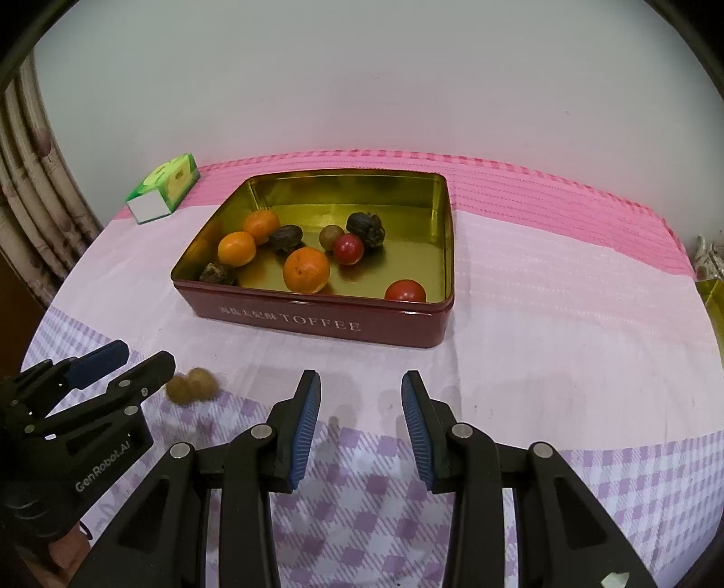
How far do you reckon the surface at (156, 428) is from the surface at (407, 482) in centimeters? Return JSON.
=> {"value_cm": 20.5}
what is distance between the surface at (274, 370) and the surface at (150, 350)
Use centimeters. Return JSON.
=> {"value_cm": 14.7}
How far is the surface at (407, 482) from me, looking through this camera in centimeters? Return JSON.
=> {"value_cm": 14.7}
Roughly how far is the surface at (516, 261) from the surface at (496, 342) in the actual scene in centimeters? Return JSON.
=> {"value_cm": 10.0}
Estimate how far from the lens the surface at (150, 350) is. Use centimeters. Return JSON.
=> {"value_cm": 22.1}
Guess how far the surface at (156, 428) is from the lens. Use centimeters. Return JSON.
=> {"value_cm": 17.3}
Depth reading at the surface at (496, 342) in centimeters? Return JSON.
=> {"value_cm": 19.8}
